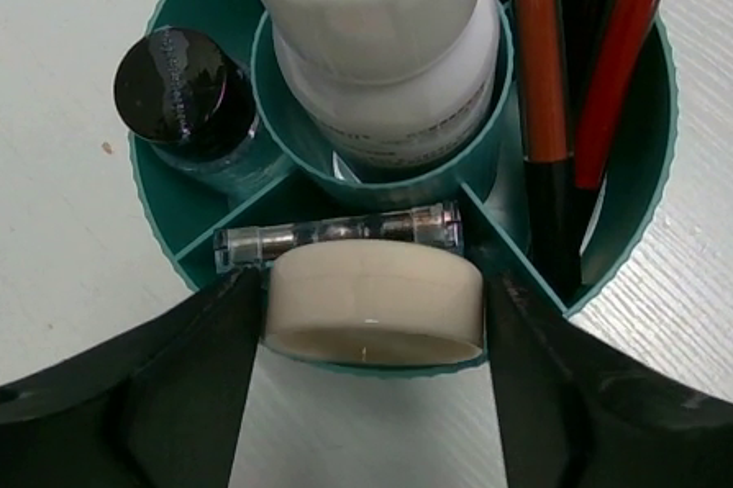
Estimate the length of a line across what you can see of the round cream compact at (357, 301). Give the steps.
True size ≈ 4.7 cm
Opposite edges: (269, 295), (483, 311)
Size in pixels = √((483 - 269)² + (311 - 295)²) = 215 px
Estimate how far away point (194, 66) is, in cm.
16.0
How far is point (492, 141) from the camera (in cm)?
15.8
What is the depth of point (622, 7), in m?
0.164
